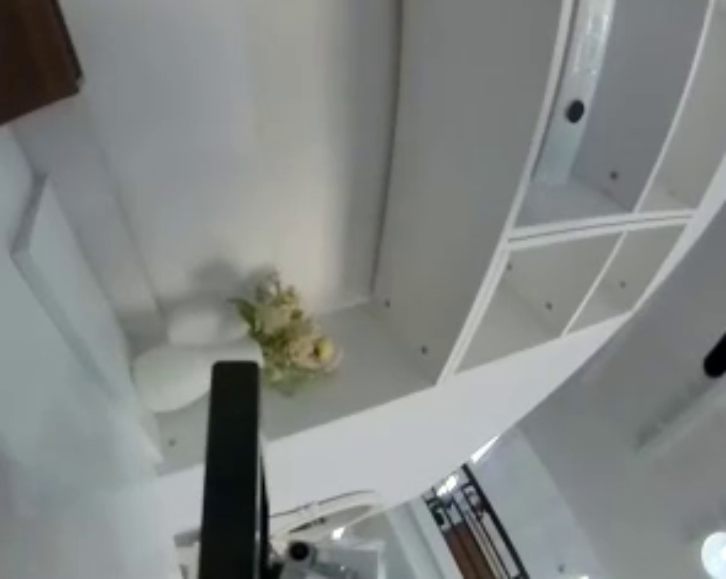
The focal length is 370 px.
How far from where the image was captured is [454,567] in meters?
3.506

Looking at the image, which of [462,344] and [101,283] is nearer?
[101,283]

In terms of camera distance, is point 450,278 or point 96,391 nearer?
point 96,391

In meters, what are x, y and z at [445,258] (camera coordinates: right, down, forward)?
(0.120, -0.046, 0.588)

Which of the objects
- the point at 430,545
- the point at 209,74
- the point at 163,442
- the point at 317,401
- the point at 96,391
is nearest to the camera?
the point at 96,391

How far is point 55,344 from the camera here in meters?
0.260

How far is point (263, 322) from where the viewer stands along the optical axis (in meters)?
0.542

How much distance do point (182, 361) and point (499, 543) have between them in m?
4.949

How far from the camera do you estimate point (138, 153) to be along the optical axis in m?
0.429

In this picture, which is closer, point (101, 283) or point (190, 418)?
point (101, 283)

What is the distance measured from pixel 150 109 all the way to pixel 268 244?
0.276 meters

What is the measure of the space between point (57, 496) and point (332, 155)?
568mm

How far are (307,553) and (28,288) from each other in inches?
13.58

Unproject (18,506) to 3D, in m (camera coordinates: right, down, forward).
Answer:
(-0.189, 0.112, 0.121)

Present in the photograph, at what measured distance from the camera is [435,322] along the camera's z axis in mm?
643

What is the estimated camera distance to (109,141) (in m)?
0.396

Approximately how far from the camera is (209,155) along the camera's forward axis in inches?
19.18

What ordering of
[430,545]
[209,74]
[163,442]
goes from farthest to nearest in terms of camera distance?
[430,545]
[163,442]
[209,74]

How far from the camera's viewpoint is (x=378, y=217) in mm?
706

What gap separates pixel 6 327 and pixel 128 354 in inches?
13.52

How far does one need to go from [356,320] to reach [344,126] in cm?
35.6

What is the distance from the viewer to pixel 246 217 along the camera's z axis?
571 millimetres

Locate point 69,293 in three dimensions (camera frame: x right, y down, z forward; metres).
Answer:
(-0.296, -0.016, 0.312)
